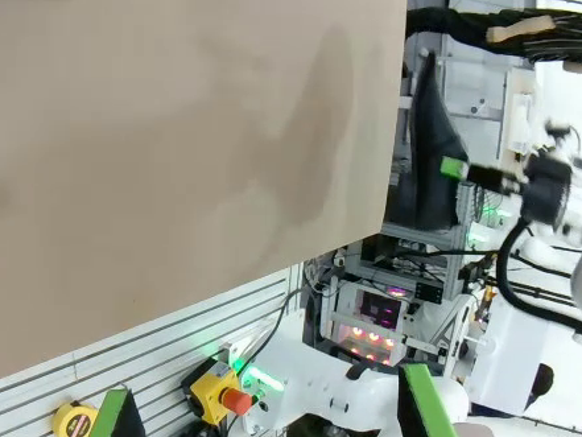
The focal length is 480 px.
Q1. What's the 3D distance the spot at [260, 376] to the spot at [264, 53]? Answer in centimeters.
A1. Roughly 56.1 centimeters

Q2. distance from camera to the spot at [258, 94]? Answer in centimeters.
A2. Roughly 54.1 centimeters

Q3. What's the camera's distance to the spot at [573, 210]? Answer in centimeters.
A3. Roughly 56.8 centimeters

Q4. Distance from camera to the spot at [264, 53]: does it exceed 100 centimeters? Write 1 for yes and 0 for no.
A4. 0

